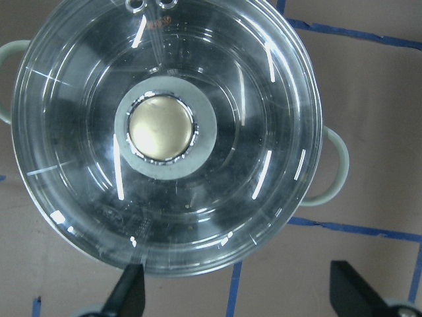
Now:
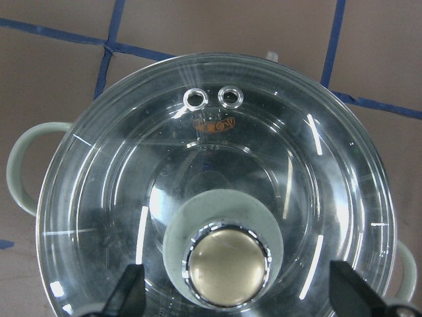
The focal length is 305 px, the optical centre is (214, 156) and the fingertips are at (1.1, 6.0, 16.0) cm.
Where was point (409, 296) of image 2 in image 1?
[335, 192]
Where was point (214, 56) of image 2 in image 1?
out of view
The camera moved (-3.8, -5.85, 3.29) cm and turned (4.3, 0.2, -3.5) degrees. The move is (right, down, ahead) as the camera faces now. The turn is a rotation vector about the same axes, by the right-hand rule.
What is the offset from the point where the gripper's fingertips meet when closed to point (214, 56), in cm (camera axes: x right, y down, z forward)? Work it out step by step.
In image 1: out of view, so can't triangulate
Depth by eye: about 19.9 cm
Right of the camera = (x - centre x) * depth / focal length = (214 - 214) * 19.9 / 305 = 0.0 cm
Down from the camera = (y - centre y) * depth / focal length = (56 - 156) * 19.9 / 305 = -6.5 cm
Offset = (right, down, depth) - fingertips = (0.0, -6.5, 19.9) - (1.1, 6.0, 16.0) = (-1.1, -12.5, 3.9) cm
Is that point where the fingertips would close? no
